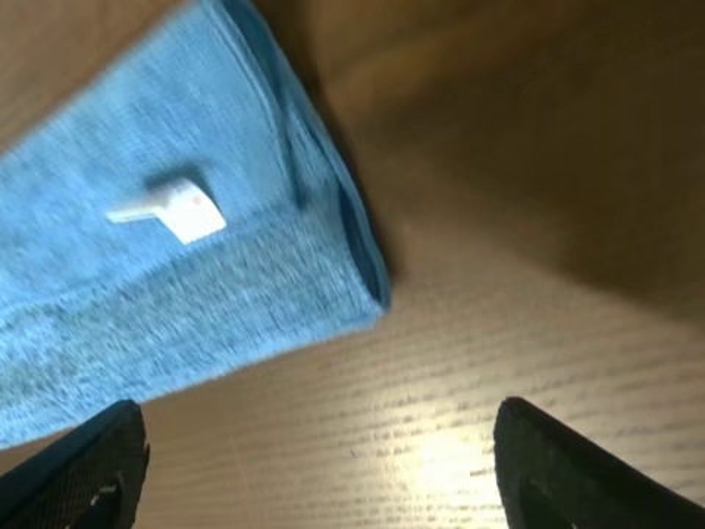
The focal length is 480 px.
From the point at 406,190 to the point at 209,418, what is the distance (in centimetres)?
11.7

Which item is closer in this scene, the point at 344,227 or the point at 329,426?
the point at 344,227

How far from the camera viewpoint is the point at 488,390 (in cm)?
14.0

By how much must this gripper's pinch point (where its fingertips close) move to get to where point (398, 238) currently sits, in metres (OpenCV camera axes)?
(0.022, -0.042, 0.049)

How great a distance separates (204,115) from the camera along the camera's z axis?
14.0cm

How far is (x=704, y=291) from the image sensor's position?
0.387 ft

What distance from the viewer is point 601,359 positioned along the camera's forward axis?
128mm

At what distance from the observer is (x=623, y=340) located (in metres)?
0.13

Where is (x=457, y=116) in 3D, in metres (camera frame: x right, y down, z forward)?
(0.028, -0.040, 0.132)

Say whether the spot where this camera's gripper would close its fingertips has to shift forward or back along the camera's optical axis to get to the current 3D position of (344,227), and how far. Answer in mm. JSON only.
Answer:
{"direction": "forward", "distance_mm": 43}

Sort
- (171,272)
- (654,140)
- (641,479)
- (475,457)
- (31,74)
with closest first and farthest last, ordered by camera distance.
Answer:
(641,479) → (654,140) → (475,457) → (171,272) → (31,74)

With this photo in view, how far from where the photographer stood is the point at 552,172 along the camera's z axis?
12.6 centimetres

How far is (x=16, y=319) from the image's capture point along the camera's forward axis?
208 mm

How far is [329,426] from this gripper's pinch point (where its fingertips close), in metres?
0.07

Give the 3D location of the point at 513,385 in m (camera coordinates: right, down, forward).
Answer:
(0.045, 0.034, 0.138)

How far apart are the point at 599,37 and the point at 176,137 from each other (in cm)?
11.8

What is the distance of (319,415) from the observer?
0.16 m

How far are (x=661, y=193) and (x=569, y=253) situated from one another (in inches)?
0.95

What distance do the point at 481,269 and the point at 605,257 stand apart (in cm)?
3.0

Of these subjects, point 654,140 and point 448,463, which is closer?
point 654,140

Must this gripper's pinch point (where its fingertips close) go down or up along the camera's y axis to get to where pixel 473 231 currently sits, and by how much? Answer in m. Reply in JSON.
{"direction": "up", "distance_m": 0.044}

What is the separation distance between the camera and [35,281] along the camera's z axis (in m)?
0.19

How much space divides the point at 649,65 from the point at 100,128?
15.5 centimetres

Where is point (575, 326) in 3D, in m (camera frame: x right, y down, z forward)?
(0.058, 0.016, 0.129)

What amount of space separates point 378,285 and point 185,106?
79 millimetres

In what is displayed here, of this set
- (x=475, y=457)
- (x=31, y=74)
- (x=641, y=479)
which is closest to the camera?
(x=641, y=479)
